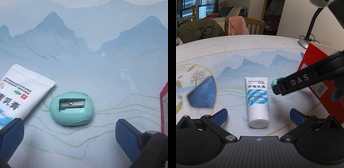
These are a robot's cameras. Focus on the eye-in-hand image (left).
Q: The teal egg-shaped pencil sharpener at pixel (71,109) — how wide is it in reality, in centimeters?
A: 4.0cm.
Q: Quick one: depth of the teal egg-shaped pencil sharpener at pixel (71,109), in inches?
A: 7.2in.
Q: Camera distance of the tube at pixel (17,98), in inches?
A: 7.4in.
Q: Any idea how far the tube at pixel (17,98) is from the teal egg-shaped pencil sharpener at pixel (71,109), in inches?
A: 2.0in.
